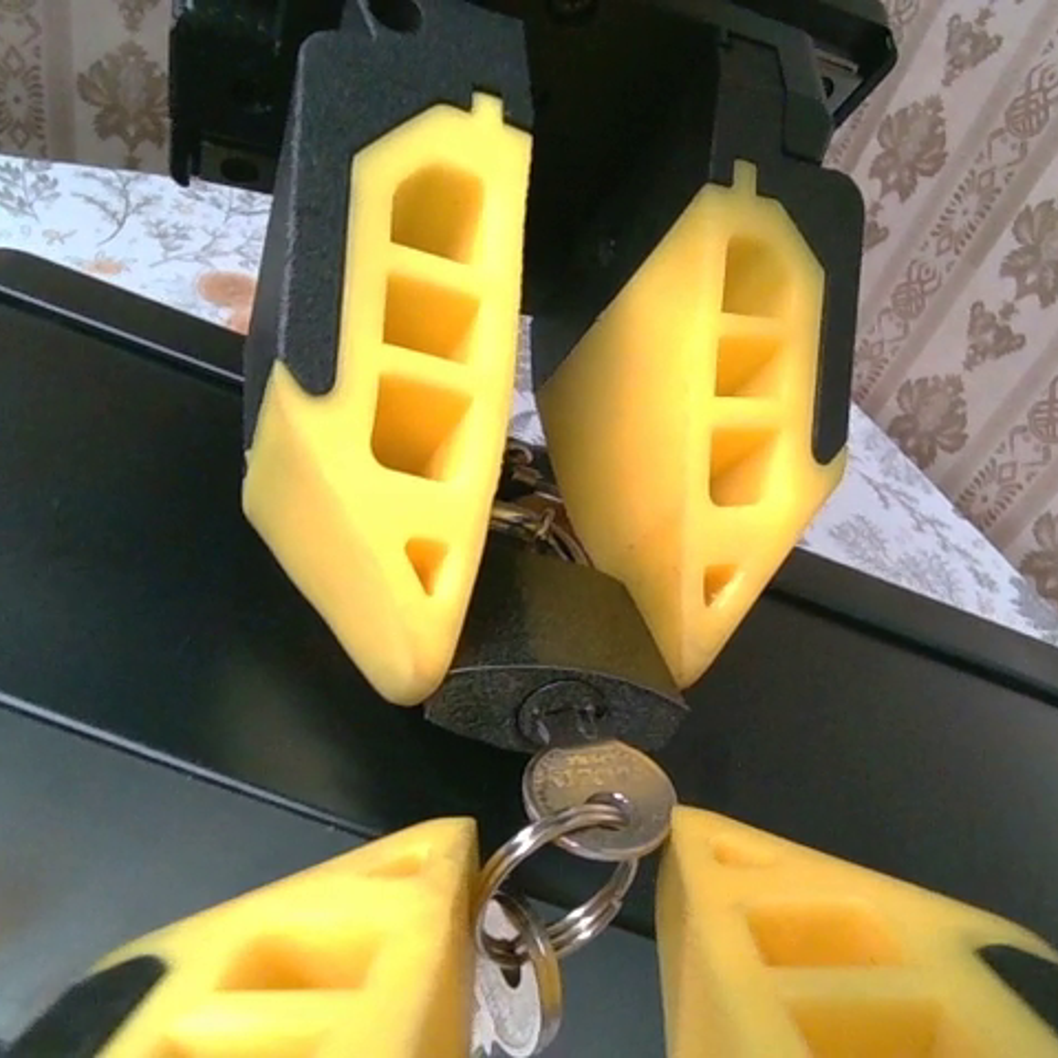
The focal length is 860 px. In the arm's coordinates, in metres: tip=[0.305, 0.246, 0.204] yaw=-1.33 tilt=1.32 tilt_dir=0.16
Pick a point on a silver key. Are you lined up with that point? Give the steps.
Silver key: pixel (616, 772)
Where the gripper would land, going straight down: (566, 856)
Gap right in the picture ≈ 0.003 m
Gap up in the picture ≈ 0.007 m
Picture right, in the arm's axes = (cos(yaw), sin(yaw)) = (cos(-1.33), sin(-1.33)) = (0.238, -0.971)
Picture up, in the arm's axes = (-sin(yaw), cos(yaw)) = (0.971, 0.238)
Move = gap right × picture right + gap up × picture up = 0.003 × (0.238, -0.971) + 0.007 × (0.971, 0.238) = (0.008, -0.001) m
Goal = tip + move = (0.305, 0.246) + (0.008, -0.001) = (0.313, 0.245) m
Length of the move = √(0.008² + (-0.001)²) = 0.008 m
Lined up (within 0.02 m)? 0.008 < 0.02, so yes
